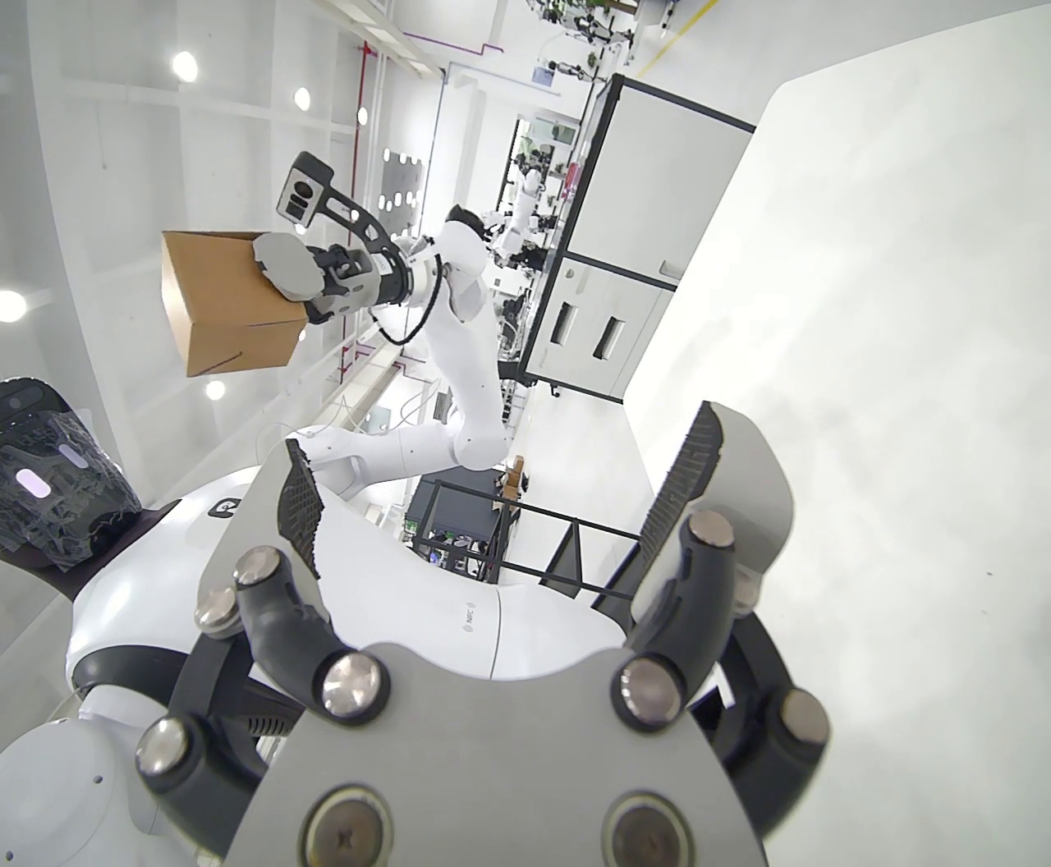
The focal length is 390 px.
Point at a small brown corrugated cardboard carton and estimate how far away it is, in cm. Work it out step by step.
Pixel: (227, 317)
Endpoints: (225, 232), (241, 369)
Size in pixels = √((241 − 225)² + (369 − 232)²) = 138 px
Real size ≈ 10.8 cm
Depth = focal length × real size / size in pixels = 390 × 10.8 / 138 = 30.5 cm
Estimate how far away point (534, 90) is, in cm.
530.8
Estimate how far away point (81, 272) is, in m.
3.162
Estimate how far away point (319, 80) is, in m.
4.931
